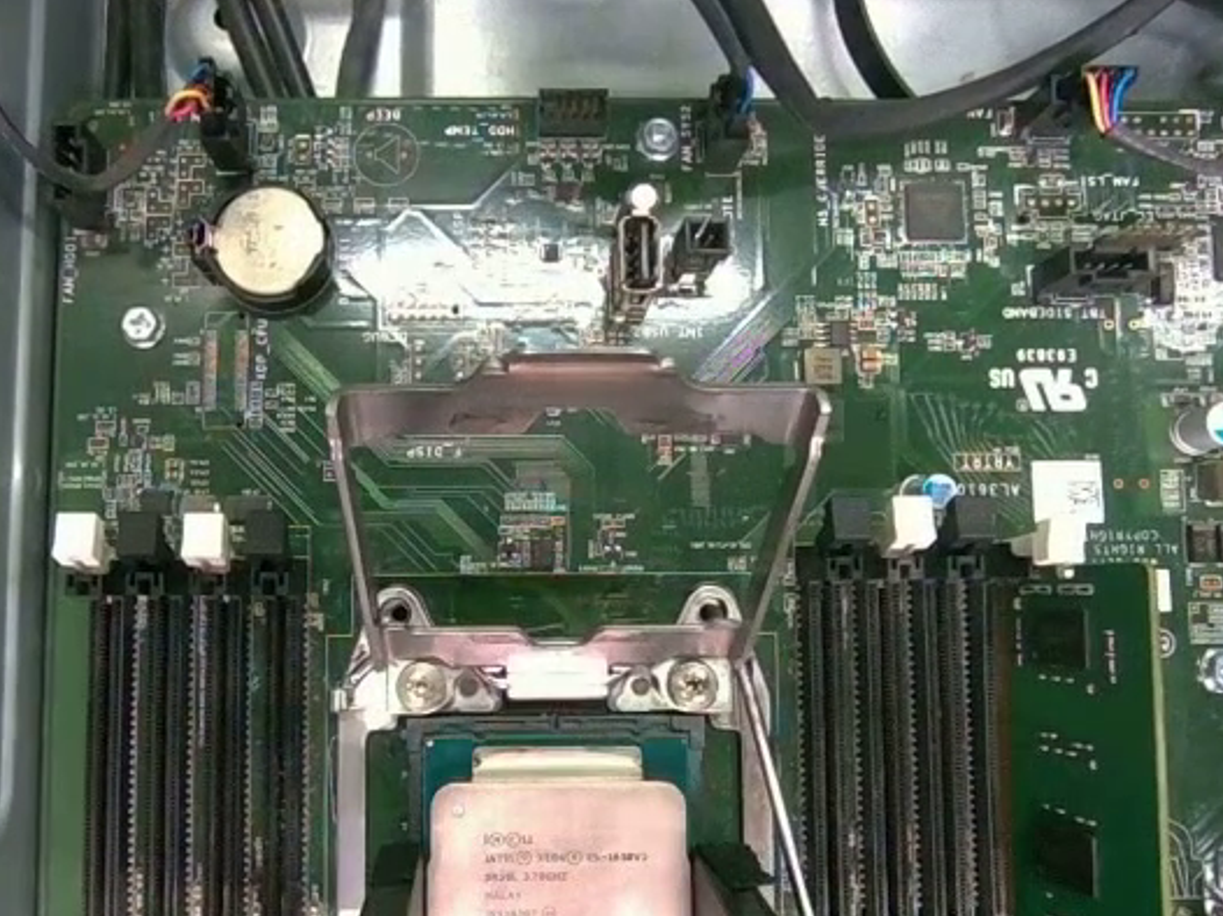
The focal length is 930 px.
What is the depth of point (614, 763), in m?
0.156
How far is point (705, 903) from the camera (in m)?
0.142
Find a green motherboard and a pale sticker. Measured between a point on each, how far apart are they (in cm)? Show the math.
Green motherboard: at (884, 270), depth ≈ 17.0 cm
Pale sticker: at (1063, 487), depth ≈ 16.7 cm
Difference in the image plane ≈ 5.1 cm
Depth difference = 17.0 - 16.7 = 0.3 cm
Straight-line distance = √(difference in the image plane² + depth difference²) = √(5.1² + 0.3²) = 5.1 cm
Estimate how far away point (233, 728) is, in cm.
16.0
